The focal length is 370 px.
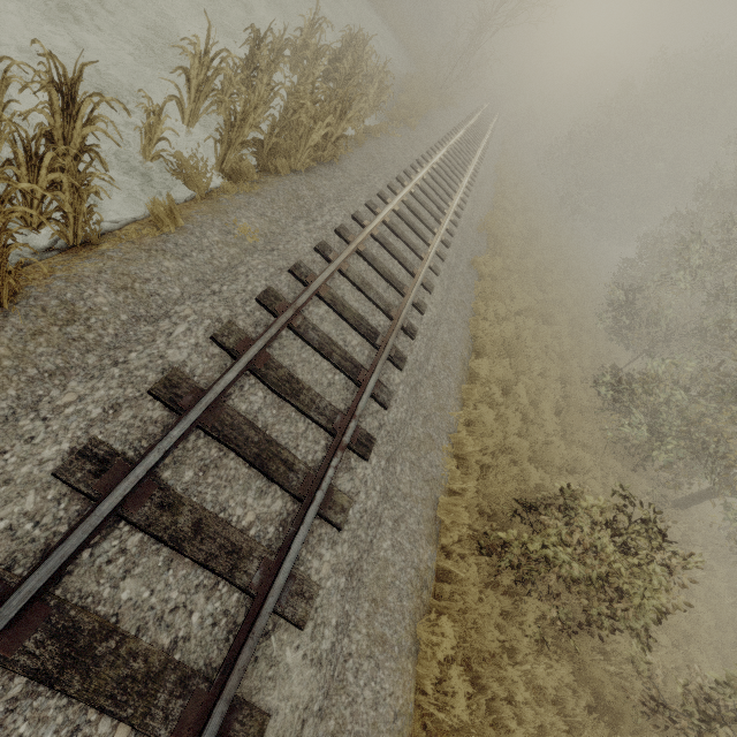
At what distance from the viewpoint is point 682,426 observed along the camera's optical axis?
9.97 metres

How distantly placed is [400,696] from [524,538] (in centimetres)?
277

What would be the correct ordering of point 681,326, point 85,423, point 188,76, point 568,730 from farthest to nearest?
point 681,326, point 188,76, point 568,730, point 85,423

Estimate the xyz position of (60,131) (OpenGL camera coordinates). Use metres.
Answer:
(-3.56, 2.74, -4.26)

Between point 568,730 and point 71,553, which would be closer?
point 71,553

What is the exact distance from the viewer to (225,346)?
436 centimetres

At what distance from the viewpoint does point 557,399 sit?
11547 millimetres

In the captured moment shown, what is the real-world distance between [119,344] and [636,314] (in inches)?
750

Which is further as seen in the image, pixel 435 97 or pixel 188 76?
pixel 435 97

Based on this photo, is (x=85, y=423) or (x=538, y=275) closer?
(x=85, y=423)

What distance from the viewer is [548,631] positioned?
236 inches

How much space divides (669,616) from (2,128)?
14714 millimetres

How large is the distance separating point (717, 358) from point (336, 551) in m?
14.3

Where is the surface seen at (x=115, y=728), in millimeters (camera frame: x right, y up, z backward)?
(-1671, -2378, -2436)

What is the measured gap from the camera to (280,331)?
500 centimetres

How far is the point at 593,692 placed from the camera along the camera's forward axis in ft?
19.8

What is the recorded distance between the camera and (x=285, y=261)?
591 centimetres

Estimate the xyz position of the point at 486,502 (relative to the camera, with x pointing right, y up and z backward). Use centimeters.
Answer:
(213, -242, -666)

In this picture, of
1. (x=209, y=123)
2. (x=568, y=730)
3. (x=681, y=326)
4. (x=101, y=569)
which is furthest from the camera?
(x=681, y=326)

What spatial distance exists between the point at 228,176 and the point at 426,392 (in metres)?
5.65

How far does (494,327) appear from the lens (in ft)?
37.7

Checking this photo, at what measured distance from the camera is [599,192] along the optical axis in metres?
32.7
